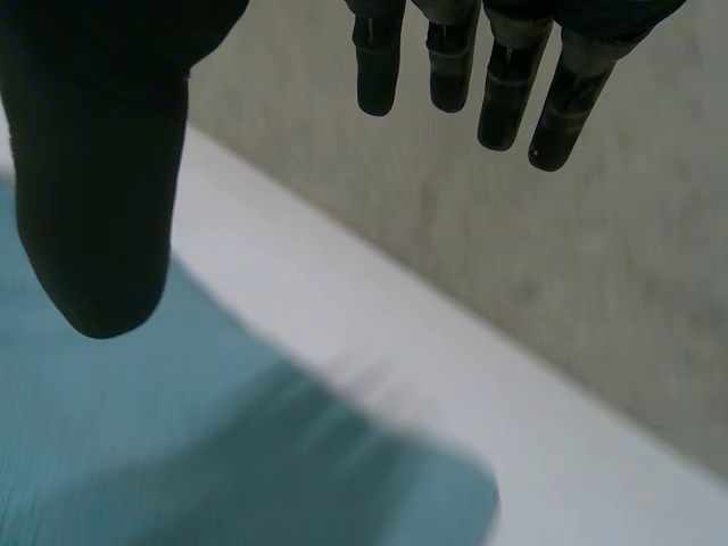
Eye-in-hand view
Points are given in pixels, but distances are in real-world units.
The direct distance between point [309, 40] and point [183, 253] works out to 434 millimetres.
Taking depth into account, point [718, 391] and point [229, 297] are 564 millimetres apart.
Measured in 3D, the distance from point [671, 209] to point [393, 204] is 351 millimetres.
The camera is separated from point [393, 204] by 672 millimetres.
